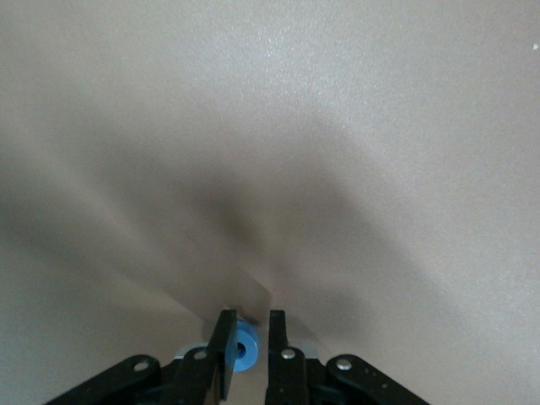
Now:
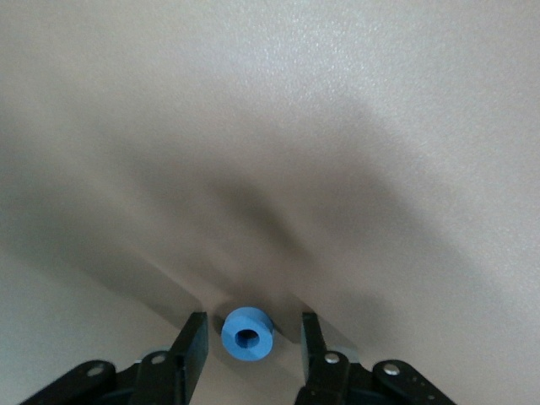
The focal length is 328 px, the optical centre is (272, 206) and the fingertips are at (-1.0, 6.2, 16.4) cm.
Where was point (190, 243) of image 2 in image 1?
[168, 245]
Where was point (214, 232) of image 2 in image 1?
[192, 234]
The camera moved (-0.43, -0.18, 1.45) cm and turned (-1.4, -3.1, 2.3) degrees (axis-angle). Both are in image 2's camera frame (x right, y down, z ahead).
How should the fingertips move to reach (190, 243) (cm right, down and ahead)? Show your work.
Match in image 1: (168, 245)
Lens distortion: small
With the camera's turn undone = (168, 245) rotated by (1.4, 3.1, -2.3) degrees = (189, 240)
Shift in y = 240 - 243 = -3 px, too small to triangulate
Depth ~ 14.8 cm
Right of the camera = (x - centre x) * depth / focal length = (190 - 272) * 14.8 / 328 = -3.7 cm
Down from the camera = (y - centre y) * depth / focal length = (243 - 206) * 14.8 / 328 = 1.7 cm
Offset = (right, down, depth) - fingertips = (-3.7, 1.7, 14.8) - (-1.0, 6.2, 16.4) = (-2.7, -4.5, -1.6) cm
Between the fingers? no
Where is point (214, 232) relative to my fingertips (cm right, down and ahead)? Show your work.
Match in image 1: (192, 234)
Lens distortion: small
With the camera's turn undone = (192, 234) rotated by (1.4, 3.1, -2.3) degrees = (212, 228)
Shift in y = 228 - 232 = -4 px, too small to triangulate
Depth ~ 14.5 cm
Right of the camera = (x - centre x) * depth / focal length = (214 - 272) * 14.5 / 328 = -2.6 cm
Down from the camera = (y - centre y) * depth / focal length = (232 - 206) * 14.5 / 328 = 1.1 cm
Offset = (right, down, depth) - fingertips = (-2.6, 1.1, 14.5) - (-1.0, 6.2, 16.4) = (-1.6, -5.1, -1.9) cm
Between the fingers? no
